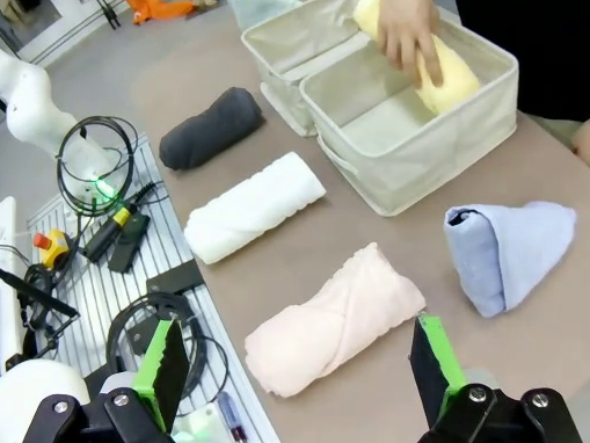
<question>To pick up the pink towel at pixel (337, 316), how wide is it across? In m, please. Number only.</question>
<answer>0.09</answer>
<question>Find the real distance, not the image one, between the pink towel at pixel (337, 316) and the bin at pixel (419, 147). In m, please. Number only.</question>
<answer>0.23</answer>
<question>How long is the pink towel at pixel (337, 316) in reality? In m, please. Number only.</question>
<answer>0.21</answer>
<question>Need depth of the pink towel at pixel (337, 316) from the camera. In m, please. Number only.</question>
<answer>0.47</answer>
